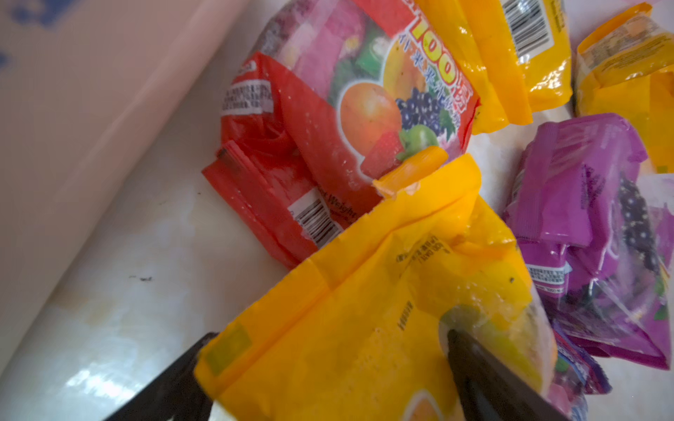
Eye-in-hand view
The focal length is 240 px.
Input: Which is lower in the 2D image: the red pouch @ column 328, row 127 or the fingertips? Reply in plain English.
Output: In the 2D image, the fingertips appear lower than the red pouch @ column 328, row 127.
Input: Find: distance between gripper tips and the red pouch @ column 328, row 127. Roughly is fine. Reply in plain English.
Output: The gap between the jaw tips and the red pouch @ column 328, row 127 is about 0.09 meters.
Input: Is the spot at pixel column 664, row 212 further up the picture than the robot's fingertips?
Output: Yes.
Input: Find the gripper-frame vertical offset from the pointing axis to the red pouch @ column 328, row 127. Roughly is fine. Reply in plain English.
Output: The gripper's vertical error to the red pouch @ column 328, row 127, expressed in its own frame, is 0.07 meters up.
